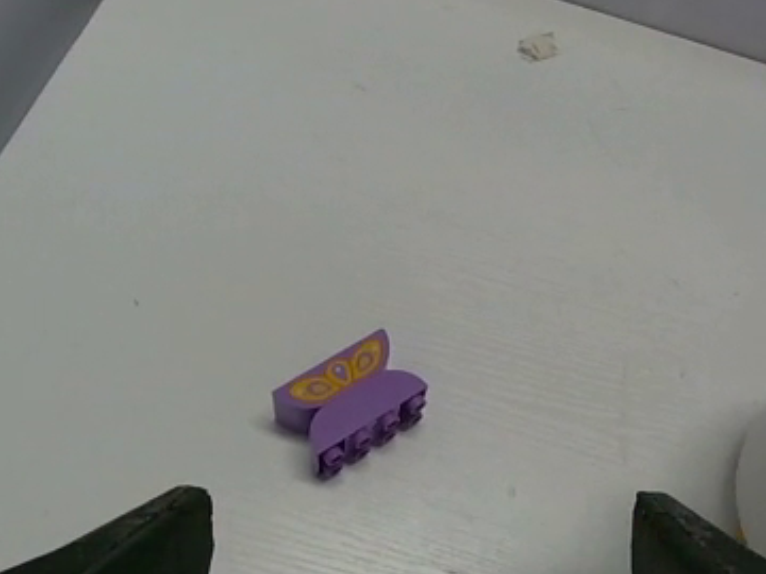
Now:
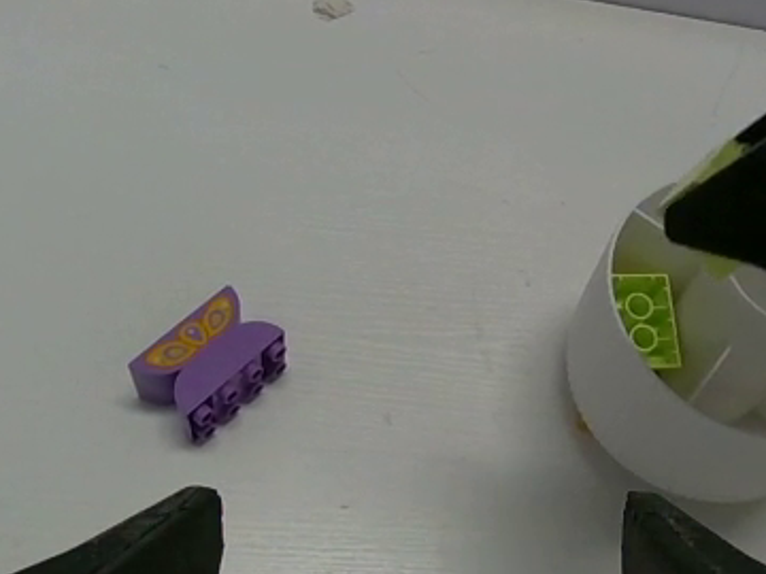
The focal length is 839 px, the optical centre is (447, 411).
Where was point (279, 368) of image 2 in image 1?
[415, 419]
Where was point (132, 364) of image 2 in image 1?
[276, 392]
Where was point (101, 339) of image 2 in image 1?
[251, 355]
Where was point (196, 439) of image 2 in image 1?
[322, 474]
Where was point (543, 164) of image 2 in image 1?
[723, 248]
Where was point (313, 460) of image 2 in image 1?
[430, 518]
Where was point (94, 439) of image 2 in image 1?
[227, 454]
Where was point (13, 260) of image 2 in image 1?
[186, 261]
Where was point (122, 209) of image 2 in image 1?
[295, 227]
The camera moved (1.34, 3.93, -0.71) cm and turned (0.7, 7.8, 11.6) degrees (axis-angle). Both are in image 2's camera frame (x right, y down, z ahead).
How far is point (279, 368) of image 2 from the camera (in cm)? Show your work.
Match in image 1: (415, 419)
Lens distortion: small
Without the rotation = (415, 419) rotated by (-0.7, -7.8, -11.6) degrees = (303, 447)
Parallax in y = 447 − 368 = 79 px
Pixels from centre = 447 − 411 = 36 px
Depth = (focal length × move down − pixels from centre × move ahead) / parallax = (839 × 3.93 − 36 × (-0.71)) / 79 = (3297.27 − (-25.56)) / 79 = 3322.83 / 79 = 42.1 cm
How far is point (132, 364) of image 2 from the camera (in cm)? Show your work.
Match in image 1: (276, 392)
Lens distortion: small
Without the rotation = (276, 392) rotated by (-0.7, -7.8, -11.6) degrees = (154, 450)
Parallax in y = 450 − 364 = 86 px
Pixels from centre = 450 − 411 = 39 px
Depth = (focal length × move down − pixels from centre × move ahead) / parallax = (839 × 3.93 − 39 × (-0.71)) / 86 = (3297.27 − (-27.69)) / 86 = 3324.96 / 86 = 38.7 cm
